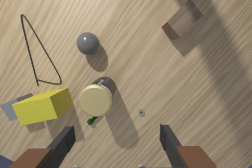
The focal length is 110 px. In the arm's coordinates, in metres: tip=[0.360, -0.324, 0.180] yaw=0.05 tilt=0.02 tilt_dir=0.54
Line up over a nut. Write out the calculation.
Nut: pixel (141, 110)
Spot straight below the gripper: (121, 84)
Offset right in the picture ~ 0.057 m
Offset up in the picture ~ -0.082 m
Picture right, in the arm's axes = (cos(yaw), sin(yaw)) = (cos(0.05), sin(0.05)) = (0.999, 0.050)
Picture up, in the arm's axes = (-sin(yaw), cos(yaw)) = (-0.050, 0.999)
Move = offset right * picture right + offset up * picture up = 0.057 * (0.999, 0.050) + (-0.082) * (-0.050, 0.999) = (0.061, -0.079) m
Goal = tip + move = (0.360, -0.324) + (0.061, -0.079) = (0.421, -0.403) m
Distance to move = sqrt(0.061**2 + (-0.079)**2) = 0.100 m
Lined up to begin with (within 0.02 m)? 0.100 >= 0.02, so no
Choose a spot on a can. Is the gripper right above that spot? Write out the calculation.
Can: pixel (97, 97)
Spot straight below the gripper: (121, 84)
Offset right in the picture ~ -0.044 m
Offset up in the picture ~ 0.002 m
Picture right, in the arm's axes = (cos(yaw), sin(yaw)) = (cos(0.05), sin(0.05)) = (0.999, 0.050)
Picture up, in the arm's axes = (-sin(yaw), cos(yaw)) = (-0.050, 0.999)
Move = offset right * picture right + offset up * picture up = -0.044 * (0.999, 0.050) + 0.002 * (-0.050, 0.999) = (-0.044, 0.000) m
Goal = tip + move = (0.360, -0.324) + (-0.044, 0.000) = (0.316, -0.324) m
Distance to move = sqrt((-0.044)**2 + 0.000**2) = 0.044 m
Lined up (within 0.02 m)? 0.044 >= 0.02, so no
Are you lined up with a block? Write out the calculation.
Block: pixel (43, 106)
Spot straight below the gripper: (121, 84)
Offset right in the picture ~ -0.179 m
Offset up in the picture ~ -0.029 m
Picture right, in the arm's axes = (cos(yaw), sin(yaw)) = (cos(0.05), sin(0.05)) = (0.999, 0.050)
Picture up, in the arm's axes = (-sin(yaw), cos(yaw)) = (-0.050, 0.999)
Move = offset right * picture right + offset up * picture up = -0.179 * (0.999, 0.050) + (-0.029) * (-0.050, 0.999) = (-0.177, -0.038) m
Goal = tip + move = (0.360, -0.324) + (-0.177, -0.038) = (0.183, -0.362) m
Distance to move = sqrt((-0.177)**2 + (-0.038)**2) = 0.181 m
Lined up (within 0.02 m)? 0.181 >= 0.02, so no
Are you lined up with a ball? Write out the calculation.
Ball: pixel (88, 44)
Spot straight below the gripper: (121, 84)
Offset right in the picture ~ -0.072 m
Offset up in the picture ~ 0.109 m
Picture right, in the arm's axes = (cos(yaw), sin(yaw)) = (cos(0.05), sin(0.05)) = (0.999, 0.050)
Picture up, in the arm's axes = (-sin(yaw), cos(yaw)) = (-0.050, 0.999)
Move = offset right * picture right + offset up * picture up = -0.072 * (0.999, 0.050) + 0.109 * (-0.050, 0.999) = (-0.077, 0.105) m
Goal = tip + move = (0.360, -0.324) + (-0.077, 0.105) = (0.283, -0.219) m
Distance to move = sqrt((-0.077)**2 + 0.105**2) = 0.130 m
Lined up (within 0.02 m)? 0.130 >= 0.02, so no
